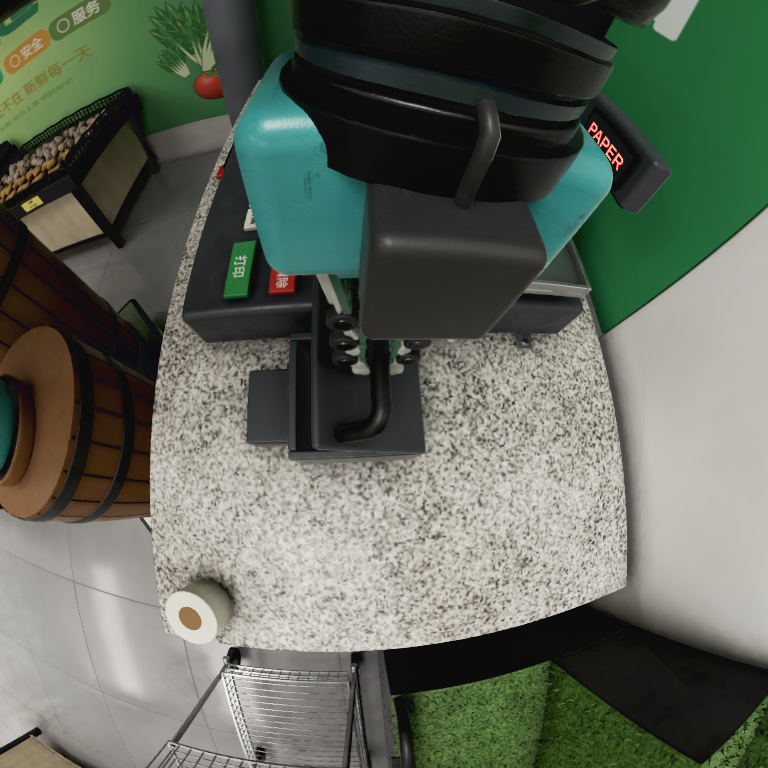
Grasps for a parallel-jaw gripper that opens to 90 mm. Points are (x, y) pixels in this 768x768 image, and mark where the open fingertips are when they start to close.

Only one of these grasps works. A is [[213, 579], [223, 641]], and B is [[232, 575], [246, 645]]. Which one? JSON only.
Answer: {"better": "A", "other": "slips"}

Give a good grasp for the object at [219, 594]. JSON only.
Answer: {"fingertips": [[179, 579], [228, 637]]}

